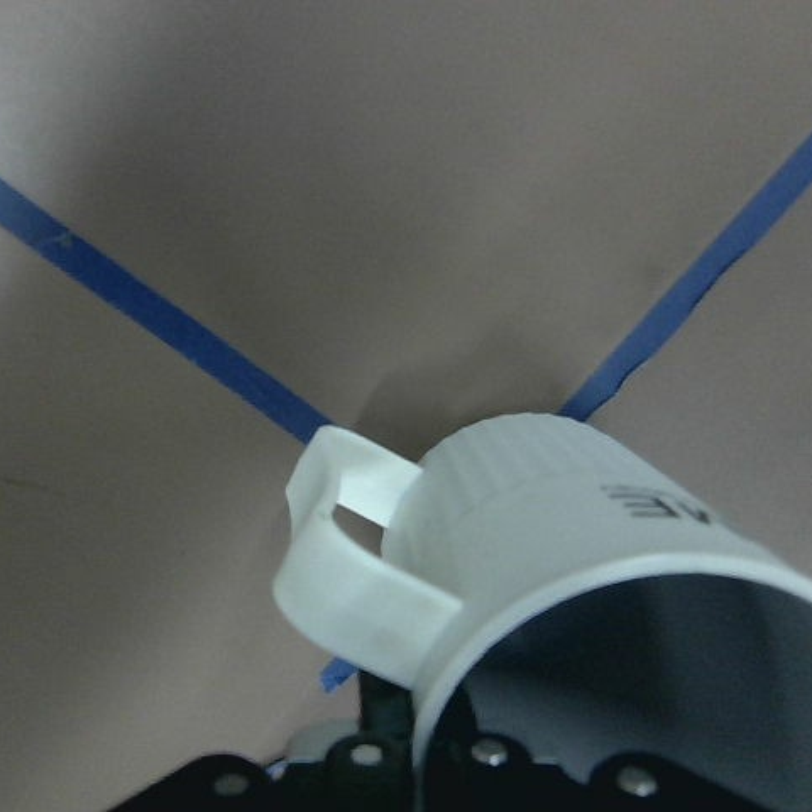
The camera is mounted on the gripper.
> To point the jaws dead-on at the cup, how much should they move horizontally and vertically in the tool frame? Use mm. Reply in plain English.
That's 19 millimeters to the right and 36 millimeters up.
